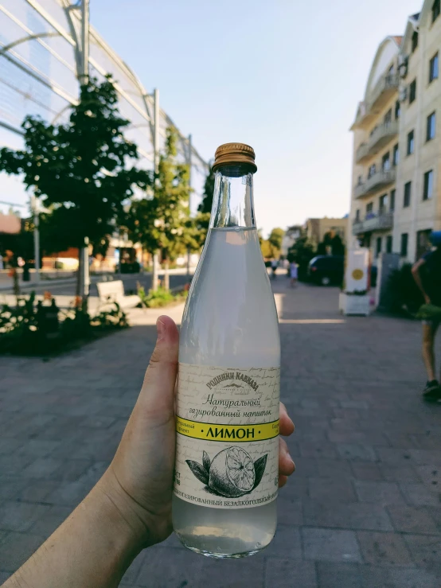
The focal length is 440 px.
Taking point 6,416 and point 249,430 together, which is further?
point 6,416

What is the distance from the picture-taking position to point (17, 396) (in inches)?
223

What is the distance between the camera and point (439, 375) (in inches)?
239

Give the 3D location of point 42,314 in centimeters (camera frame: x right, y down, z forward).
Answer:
(-338, 39, 828)

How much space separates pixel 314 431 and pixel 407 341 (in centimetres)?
593

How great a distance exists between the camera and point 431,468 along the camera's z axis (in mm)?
3779

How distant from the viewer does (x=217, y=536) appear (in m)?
1.49

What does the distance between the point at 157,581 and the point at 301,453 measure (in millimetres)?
1960

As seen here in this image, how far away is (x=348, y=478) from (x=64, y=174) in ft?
24.5

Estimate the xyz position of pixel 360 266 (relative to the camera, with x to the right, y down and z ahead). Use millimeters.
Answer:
(4418, -851, 13688)

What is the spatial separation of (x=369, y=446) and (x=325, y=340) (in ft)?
17.9

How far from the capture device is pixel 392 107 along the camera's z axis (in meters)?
28.9

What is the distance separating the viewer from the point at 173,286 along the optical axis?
87.0ft

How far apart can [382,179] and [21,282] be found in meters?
23.6

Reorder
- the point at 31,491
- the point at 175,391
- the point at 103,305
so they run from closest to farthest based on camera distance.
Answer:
the point at 175,391
the point at 31,491
the point at 103,305

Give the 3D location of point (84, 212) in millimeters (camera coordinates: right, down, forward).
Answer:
(-2774, -1660, 8898)

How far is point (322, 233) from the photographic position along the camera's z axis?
72062 millimetres

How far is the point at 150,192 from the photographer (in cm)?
1487

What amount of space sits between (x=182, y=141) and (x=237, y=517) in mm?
24217

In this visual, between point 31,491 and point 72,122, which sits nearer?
point 31,491

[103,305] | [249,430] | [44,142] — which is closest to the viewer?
[249,430]

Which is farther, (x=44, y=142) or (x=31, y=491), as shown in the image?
(x=44, y=142)

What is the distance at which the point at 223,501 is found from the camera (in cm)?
141
